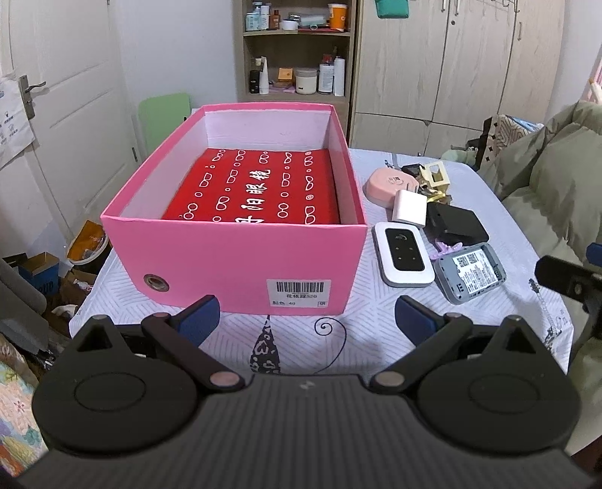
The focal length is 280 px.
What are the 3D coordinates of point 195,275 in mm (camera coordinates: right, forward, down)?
(-90, 218, 34)

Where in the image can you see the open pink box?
(241,260)

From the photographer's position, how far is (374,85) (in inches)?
42.85

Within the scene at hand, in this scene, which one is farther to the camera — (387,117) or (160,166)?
(387,117)

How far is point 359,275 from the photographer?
0.972ft

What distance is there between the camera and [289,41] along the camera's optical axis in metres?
1.19

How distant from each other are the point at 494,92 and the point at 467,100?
17.5 cm

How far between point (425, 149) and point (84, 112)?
5.903 ft

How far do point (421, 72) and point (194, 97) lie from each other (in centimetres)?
127.3

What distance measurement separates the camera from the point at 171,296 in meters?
0.24

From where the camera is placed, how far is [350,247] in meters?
0.20

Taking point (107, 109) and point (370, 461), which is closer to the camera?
point (370, 461)

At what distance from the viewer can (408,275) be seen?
0.28 metres

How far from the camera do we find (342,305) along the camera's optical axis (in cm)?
24.3

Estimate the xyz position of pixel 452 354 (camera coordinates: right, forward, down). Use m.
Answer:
(0.043, 0.069, 0.035)

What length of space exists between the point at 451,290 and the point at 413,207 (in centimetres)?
12.5

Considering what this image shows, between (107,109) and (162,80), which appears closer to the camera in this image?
(107,109)

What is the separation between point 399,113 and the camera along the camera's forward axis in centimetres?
116.5

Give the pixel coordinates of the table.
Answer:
(376, 324)
